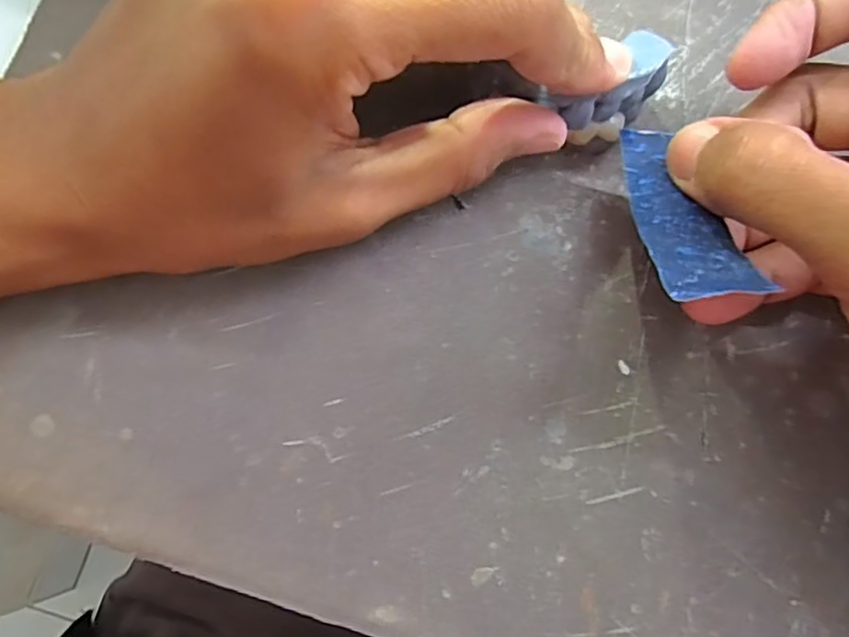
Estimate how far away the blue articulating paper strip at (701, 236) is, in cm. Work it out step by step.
Opposite edges: (624, 130), (741, 294)
True size ≈ 4.6 cm
Size in pixels = √((741 − 624)² + (294 − 130)²) = 201 px
Focal length ≈ 620 px
Depth = focal length × true size ÷ size in pixels = 620 × 4.6 ÷ 201 = 14.2 cm
